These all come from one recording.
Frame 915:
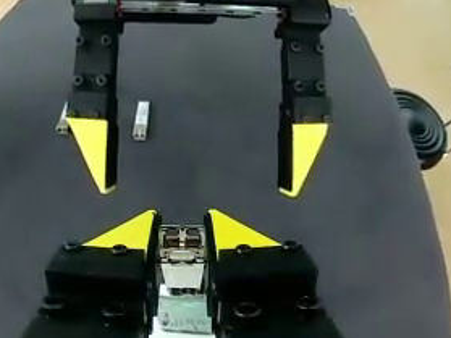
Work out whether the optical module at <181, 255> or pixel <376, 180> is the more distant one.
Pixel <376, 180>
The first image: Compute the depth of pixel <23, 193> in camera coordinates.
12.6 inches
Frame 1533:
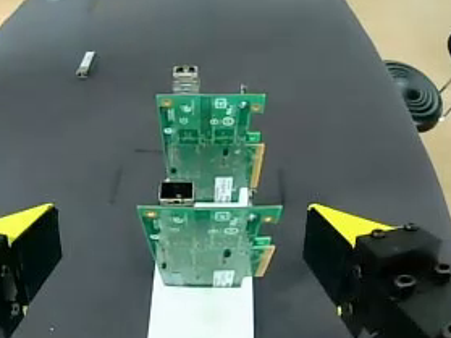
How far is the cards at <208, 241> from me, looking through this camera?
7.0 inches
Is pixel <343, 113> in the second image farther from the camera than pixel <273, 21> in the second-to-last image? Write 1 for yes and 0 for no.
0
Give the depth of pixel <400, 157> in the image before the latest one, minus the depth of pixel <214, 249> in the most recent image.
8.1 inches
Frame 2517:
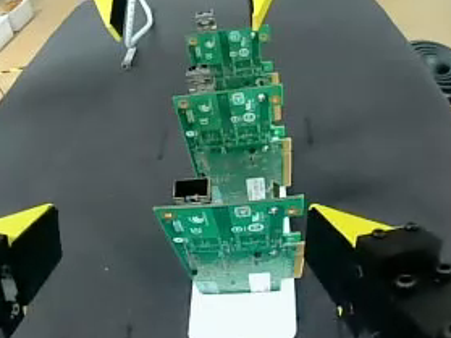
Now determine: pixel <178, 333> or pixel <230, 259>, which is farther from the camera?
Pixel <178, 333>
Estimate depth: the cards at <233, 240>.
6.6 inches
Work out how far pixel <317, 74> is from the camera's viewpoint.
16.6 inches
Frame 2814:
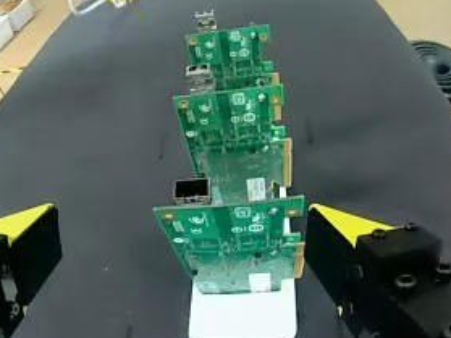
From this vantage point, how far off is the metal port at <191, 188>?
5.8 inches
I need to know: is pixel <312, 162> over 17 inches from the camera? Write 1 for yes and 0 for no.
0
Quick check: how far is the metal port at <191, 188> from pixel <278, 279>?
4.1 inches
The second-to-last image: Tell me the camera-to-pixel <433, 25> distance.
66.4 inches
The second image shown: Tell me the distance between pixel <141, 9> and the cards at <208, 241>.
19.7 inches
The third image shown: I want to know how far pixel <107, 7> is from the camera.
7.3 inches
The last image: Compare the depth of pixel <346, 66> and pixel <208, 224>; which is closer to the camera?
Pixel <208, 224>
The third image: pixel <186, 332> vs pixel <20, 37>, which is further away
Pixel <20, 37>
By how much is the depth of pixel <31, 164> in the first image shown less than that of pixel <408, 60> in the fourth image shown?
2.8 inches
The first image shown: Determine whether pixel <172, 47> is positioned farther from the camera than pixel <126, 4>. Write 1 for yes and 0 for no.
1
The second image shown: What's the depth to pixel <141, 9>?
21.3 inches
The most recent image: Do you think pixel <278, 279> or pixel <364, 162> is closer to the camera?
Pixel <278, 279>
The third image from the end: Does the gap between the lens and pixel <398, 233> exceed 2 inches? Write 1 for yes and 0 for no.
1
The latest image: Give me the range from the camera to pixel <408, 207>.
11.1 inches
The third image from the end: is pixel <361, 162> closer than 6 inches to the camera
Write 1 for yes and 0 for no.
0
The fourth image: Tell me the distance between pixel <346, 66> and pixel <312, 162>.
6.7 inches
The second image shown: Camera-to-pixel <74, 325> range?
9.5 inches
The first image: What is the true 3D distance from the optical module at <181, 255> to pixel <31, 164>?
12.0 inches
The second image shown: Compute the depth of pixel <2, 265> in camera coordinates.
2.6 inches
